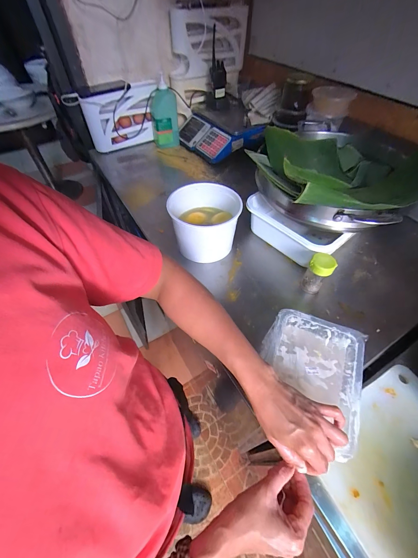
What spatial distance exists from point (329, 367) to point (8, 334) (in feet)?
1.319

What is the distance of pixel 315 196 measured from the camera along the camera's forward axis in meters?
0.398

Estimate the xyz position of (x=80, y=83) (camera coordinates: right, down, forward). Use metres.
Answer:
(-0.398, -0.605, 0.757)

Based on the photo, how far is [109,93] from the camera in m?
0.760

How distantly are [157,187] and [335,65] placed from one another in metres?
0.654

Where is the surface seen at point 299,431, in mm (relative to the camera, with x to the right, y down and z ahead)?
(101, 171, 274)

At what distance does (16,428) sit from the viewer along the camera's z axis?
14.3 centimetres

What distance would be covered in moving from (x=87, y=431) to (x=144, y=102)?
3.174 feet

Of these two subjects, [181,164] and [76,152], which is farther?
[76,152]

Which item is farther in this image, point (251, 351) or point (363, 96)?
point (363, 96)

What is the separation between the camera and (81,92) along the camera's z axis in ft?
2.516

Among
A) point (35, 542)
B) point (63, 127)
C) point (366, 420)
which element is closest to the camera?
point (35, 542)

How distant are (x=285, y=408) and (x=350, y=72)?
100.0 cm

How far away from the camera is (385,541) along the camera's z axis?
318mm

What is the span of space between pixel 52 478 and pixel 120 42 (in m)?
0.984

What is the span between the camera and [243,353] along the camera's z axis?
316 mm

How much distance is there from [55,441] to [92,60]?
3.185 feet

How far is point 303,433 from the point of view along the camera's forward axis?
0.273 metres

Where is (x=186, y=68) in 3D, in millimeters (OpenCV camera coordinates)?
(-77, -712, 826)

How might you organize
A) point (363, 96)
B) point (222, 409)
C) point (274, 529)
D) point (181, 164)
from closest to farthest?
1. point (274, 529)
2. point (363, 96)
3. point (181, 164)
4. point (222, 409)

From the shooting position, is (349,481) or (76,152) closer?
(349,481)

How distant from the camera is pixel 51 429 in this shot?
0.157 meters

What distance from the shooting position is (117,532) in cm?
18.9
